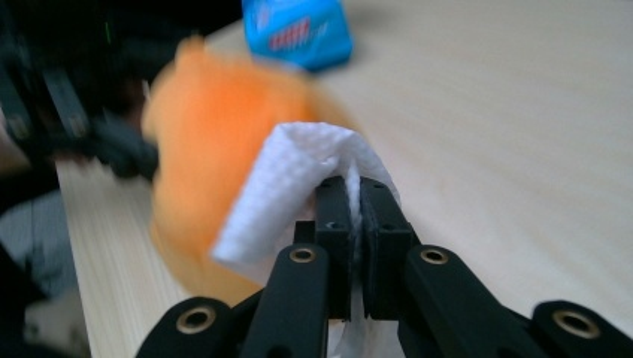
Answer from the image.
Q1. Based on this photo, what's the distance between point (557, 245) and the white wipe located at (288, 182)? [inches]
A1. roughly 7.0 inches

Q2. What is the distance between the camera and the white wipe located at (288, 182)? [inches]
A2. roughly 3.6 inches

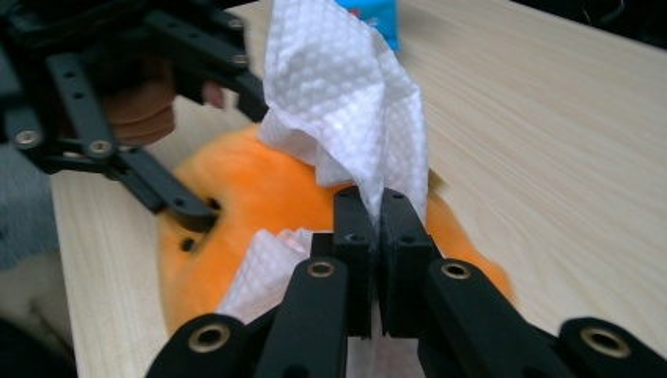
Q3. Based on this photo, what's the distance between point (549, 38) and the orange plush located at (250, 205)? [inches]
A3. roughly 18.0 inches

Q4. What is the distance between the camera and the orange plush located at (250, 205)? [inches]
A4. roughly 4.2 inches

